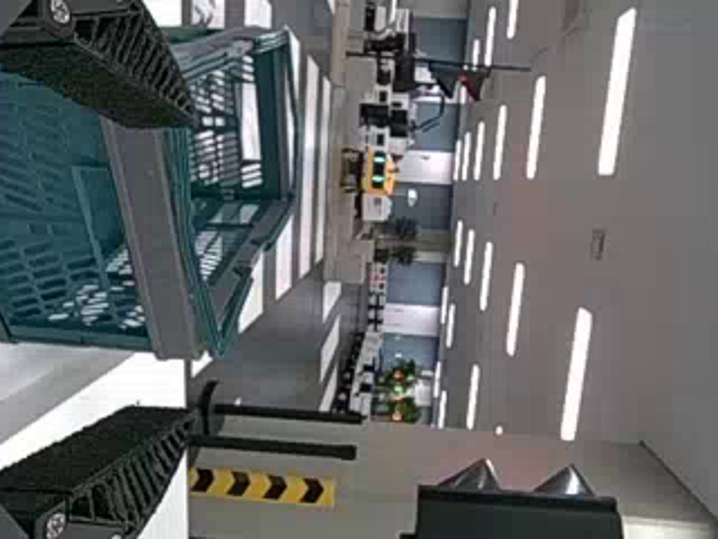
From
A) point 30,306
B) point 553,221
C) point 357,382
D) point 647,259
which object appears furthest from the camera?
point 357,382

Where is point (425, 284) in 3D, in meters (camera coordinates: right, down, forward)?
(1.480, 0.326, 10.824)

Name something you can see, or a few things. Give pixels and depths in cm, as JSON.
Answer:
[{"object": "crate", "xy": [45, 212], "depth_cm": 31.2}]

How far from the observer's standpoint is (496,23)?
856.7 cm

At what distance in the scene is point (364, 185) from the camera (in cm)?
704.5

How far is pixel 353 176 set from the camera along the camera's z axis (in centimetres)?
713.2

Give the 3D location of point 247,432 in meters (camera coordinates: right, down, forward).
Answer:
(-0.694, 1.023, 3.078)

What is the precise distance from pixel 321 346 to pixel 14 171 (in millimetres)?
6782

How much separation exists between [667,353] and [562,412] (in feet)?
6.052

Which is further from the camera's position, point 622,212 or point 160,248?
point 622,212

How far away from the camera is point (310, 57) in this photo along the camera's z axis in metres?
4.756

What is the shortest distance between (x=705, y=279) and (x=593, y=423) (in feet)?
5.582

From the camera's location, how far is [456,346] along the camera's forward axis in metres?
9.573

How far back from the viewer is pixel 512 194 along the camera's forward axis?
23.574 ft

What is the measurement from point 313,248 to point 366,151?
208.7 centimetres

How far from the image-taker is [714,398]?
2399 millimetres

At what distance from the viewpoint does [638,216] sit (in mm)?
3338

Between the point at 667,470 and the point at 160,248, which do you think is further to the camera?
the point at 667,470
